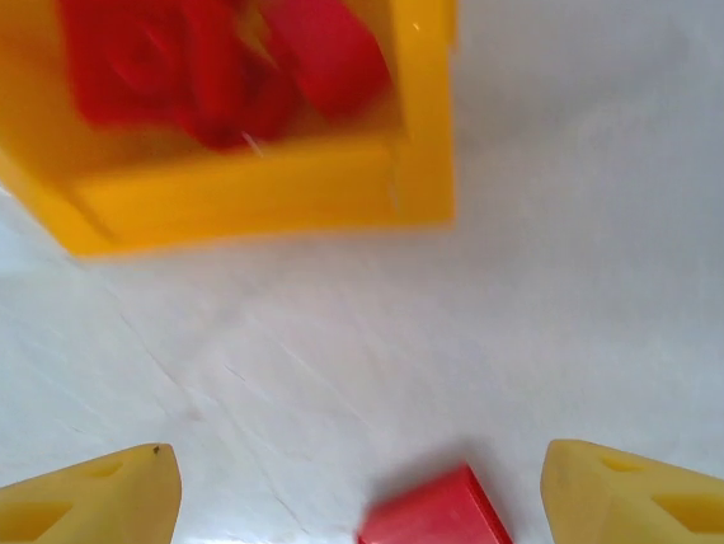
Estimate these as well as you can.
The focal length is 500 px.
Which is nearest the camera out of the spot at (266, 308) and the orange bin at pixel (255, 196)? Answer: orange bin at pixel (255, 196)
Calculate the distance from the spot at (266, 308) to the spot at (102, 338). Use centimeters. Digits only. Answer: 6.9
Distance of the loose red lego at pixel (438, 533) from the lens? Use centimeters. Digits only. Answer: 14.9
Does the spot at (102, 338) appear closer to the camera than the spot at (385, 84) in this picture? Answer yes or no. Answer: No.
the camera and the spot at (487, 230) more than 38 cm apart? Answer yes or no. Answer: No.
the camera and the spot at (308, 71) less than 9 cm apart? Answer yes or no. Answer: No.
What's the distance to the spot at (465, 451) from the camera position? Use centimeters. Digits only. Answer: 16.2
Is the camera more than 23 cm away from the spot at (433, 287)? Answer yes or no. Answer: No.
